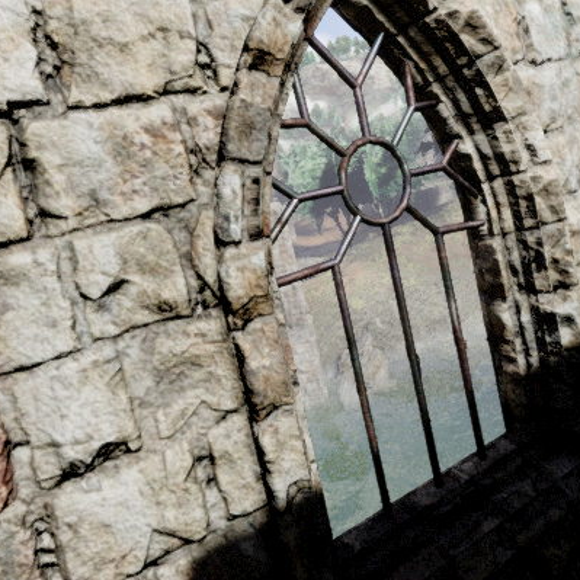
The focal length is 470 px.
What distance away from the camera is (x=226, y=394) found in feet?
6.09

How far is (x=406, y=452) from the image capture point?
18.8 m

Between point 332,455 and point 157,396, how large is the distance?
19.4m

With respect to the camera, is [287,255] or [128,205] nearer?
[128,205]

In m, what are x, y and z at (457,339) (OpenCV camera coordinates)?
(0.95, 0.27, 2.77)

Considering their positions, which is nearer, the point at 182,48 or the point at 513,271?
the point at 182,48

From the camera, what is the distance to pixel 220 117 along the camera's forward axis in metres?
1.78

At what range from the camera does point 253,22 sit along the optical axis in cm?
181

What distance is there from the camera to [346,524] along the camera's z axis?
16.3 meters

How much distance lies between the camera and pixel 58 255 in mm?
1525

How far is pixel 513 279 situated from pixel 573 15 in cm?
172

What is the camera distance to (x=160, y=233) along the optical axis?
1690 mm

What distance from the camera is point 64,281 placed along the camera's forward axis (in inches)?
60.6

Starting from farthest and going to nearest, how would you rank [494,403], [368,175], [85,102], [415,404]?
[368,175] → [415,404] → [494,403] → [85,102]

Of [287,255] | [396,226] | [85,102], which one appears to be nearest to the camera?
[85,102]

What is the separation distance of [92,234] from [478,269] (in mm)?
2457

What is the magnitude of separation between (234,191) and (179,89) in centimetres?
44

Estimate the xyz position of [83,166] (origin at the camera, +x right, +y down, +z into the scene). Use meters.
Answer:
(-0.72, -0.43, 1.54)

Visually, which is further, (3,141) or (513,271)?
(513,271)

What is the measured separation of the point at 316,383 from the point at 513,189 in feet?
71.4

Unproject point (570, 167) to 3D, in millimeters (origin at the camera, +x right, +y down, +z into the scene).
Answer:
(1706, -759, 2896)

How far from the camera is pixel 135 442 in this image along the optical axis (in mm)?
1695

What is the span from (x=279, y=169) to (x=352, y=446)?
1613 inches
